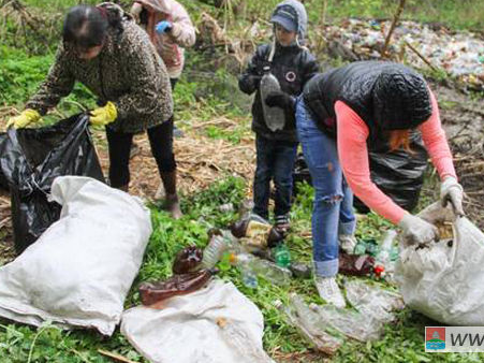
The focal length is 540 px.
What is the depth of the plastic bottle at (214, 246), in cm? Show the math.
Edges: (222, 229), (206, 268)
True size: about 23.7 cm
Size in the image = sqrt((222 - 206)^2 + (268 - 229)^2) = 42 px
Distance from the camera = focal length * true size / size in the image = 540 * 23.7 / 42 = 304.7 cm
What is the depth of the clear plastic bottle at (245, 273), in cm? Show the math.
Edges: (242, 253), (250, 287)
True size: about 19.6 cm
Size in the image = sqrt((250 - 242)^2 + (287 - 253)^2) = 35 px
Distance from the camera = focal length * true size / size in the image = 540 * 19.6 / 35 = 302.4 cm
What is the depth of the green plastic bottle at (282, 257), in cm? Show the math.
Edges: (281, 243), (281, 267)
True size: about 14.3 cm
Size in the image = 267 - 243 = 24 px
Distance from the camera = focal length * true size / size in the image = 540 * 14.3 / 24 = 321.8 cm
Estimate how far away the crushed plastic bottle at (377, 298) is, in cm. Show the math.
Edges: (343, 283), (403, 308)
True size: about 34.9 cm
Size in the image = sqrt((403 - 343)^2 + (308 - 283)^2) = 65 px
Distance from the camera = focal length * true size / size in the image = 540 * 34.9 / 65 = 289.9 cm
